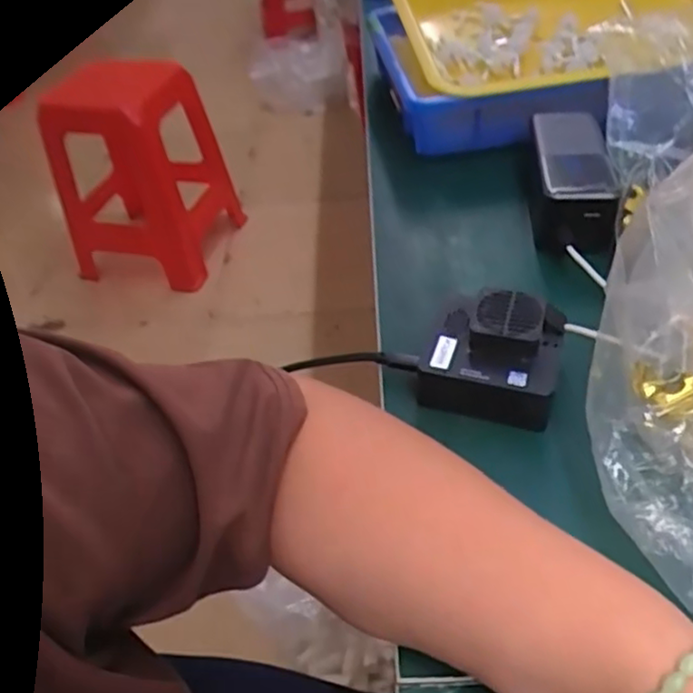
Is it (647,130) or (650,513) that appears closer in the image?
(650,513)

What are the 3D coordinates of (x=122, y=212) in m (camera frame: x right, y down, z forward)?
(-0.650, -0.387, 1.870)

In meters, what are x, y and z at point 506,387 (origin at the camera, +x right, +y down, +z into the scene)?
(0.090, 0.023, 0.362)

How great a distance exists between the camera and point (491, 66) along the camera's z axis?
2.006 ft

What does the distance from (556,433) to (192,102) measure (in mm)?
1510

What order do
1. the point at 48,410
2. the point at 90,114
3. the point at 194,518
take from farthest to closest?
the point at 90,114 → the point at 194,518 → the point at 48,410

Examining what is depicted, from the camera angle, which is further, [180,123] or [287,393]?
[180,123]

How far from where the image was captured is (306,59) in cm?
215.5

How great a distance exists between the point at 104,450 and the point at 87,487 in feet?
0.05

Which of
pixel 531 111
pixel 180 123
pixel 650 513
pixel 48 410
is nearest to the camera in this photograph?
pixel 48 410

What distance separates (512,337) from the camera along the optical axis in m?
0.37

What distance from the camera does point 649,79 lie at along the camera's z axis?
50.8 cm

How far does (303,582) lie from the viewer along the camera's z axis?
0.991 ft

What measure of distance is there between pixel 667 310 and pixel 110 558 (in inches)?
11.89

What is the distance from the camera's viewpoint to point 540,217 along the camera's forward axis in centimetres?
47.4

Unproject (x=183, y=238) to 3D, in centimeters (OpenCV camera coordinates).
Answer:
(-41.5, -27.7, 164.8)

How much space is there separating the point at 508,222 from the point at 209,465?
14.18 inches

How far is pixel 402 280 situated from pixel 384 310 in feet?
0.10

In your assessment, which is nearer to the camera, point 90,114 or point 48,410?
point 48,410

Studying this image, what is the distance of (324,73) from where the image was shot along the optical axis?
83.55 inches

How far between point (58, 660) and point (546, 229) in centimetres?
40.5

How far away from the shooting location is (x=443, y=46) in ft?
2.12

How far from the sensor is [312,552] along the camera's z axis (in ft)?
0.91
